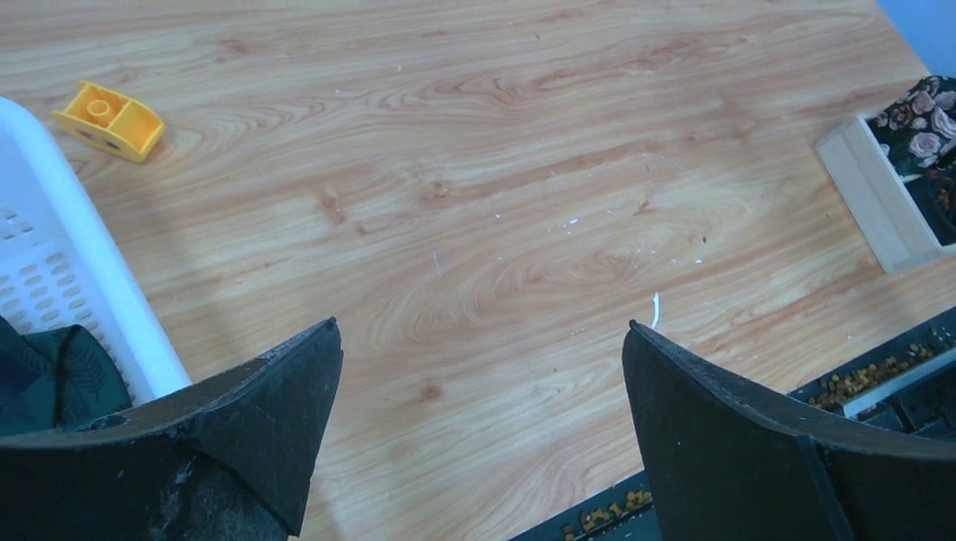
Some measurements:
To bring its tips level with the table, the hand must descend 23.0 cm.
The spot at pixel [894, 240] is 2.1 cm above the table.
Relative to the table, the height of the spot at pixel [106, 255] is 11.1 cm.
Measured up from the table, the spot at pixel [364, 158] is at 0.0 cm.
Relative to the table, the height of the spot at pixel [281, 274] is 0.0 cm.
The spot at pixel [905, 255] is 2.3 cm above the table.
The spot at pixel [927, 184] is 5.6 cm above the table.
